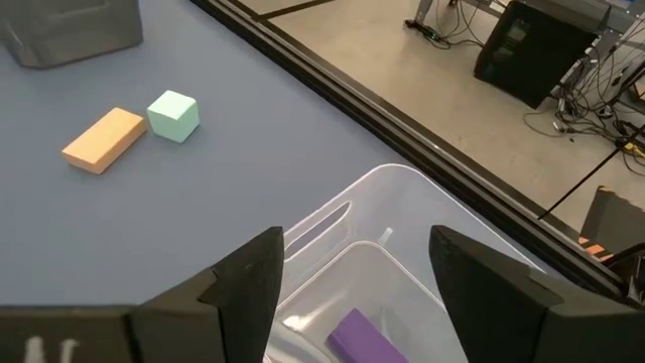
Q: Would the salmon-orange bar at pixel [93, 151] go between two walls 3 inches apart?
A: Yes
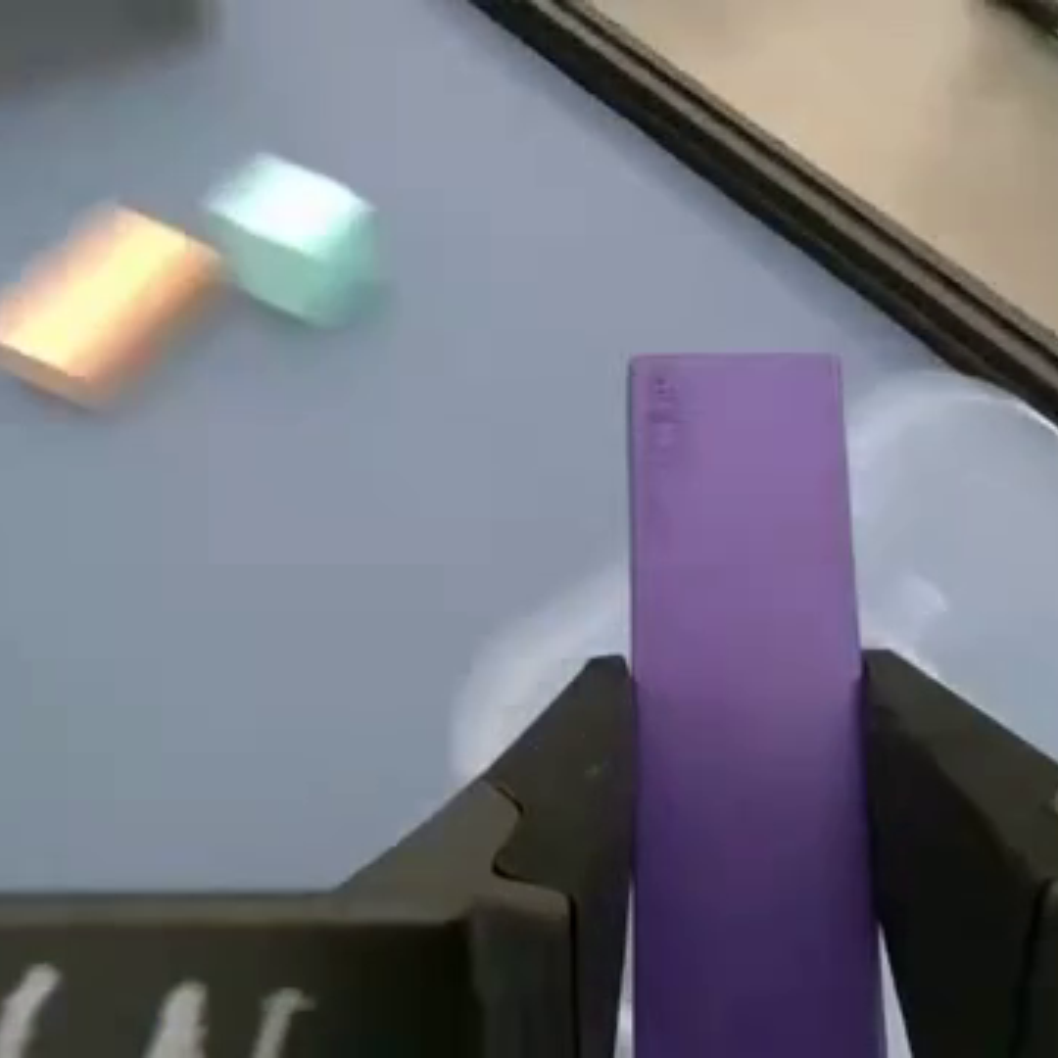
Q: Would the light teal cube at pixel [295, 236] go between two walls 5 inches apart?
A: Yes
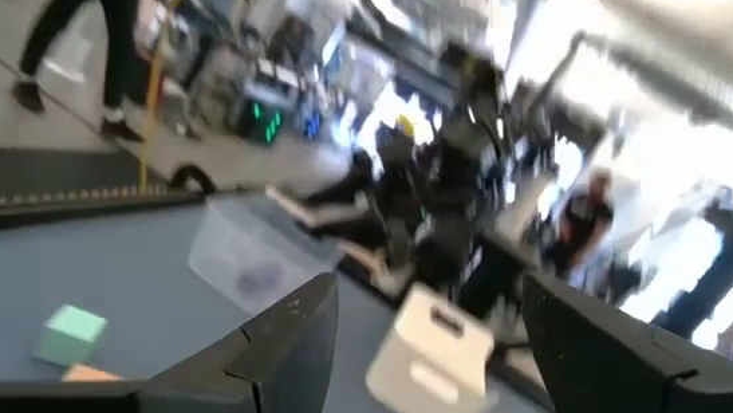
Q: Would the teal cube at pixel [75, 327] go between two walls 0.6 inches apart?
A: No
